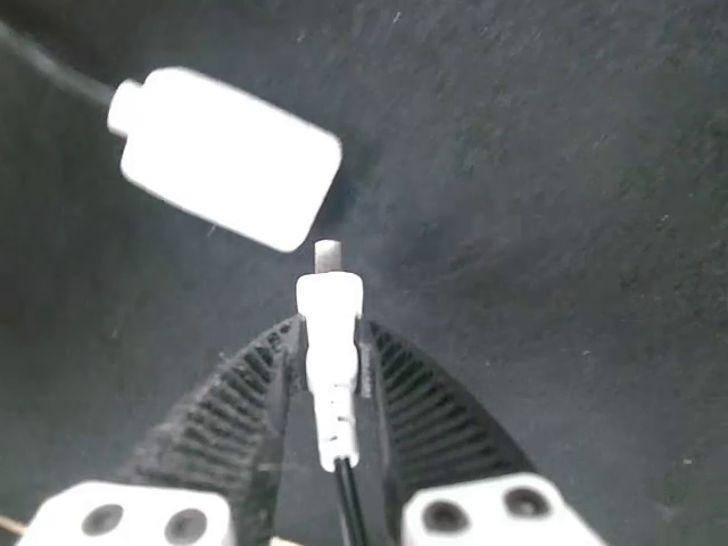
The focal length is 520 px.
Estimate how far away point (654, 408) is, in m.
0.175
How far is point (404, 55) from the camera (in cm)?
13.6
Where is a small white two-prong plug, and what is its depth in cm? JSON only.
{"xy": [330, 298], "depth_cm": 12.6}
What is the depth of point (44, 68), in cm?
13.7
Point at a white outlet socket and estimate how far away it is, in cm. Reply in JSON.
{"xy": [228, 160], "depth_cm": 12.6}
